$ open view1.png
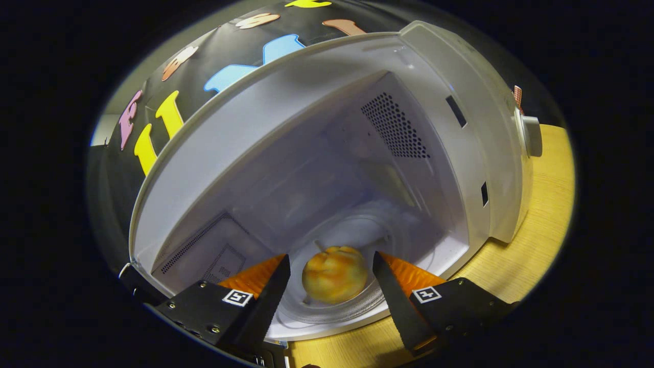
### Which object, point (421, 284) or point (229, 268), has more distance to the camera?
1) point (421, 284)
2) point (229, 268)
2

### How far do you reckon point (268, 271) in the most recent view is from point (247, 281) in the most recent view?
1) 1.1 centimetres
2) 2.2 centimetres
2

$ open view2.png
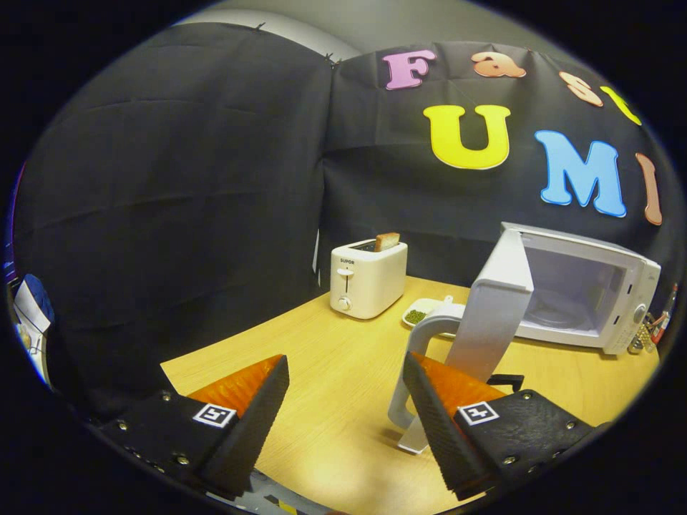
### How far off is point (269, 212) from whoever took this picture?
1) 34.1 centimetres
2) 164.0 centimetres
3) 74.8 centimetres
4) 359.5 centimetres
3

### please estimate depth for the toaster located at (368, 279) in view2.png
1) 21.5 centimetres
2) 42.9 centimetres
2

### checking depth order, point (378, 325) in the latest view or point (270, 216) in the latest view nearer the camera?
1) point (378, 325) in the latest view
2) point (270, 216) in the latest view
1

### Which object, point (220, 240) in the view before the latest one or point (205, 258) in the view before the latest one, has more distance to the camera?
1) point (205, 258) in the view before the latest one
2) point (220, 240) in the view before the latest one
2

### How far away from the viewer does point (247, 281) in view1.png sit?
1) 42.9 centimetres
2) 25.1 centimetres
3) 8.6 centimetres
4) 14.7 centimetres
3

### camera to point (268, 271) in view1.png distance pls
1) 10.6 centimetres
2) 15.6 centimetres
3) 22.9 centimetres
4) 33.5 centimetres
1

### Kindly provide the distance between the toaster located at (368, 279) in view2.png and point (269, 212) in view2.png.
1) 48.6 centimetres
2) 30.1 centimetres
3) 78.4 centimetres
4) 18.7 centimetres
1

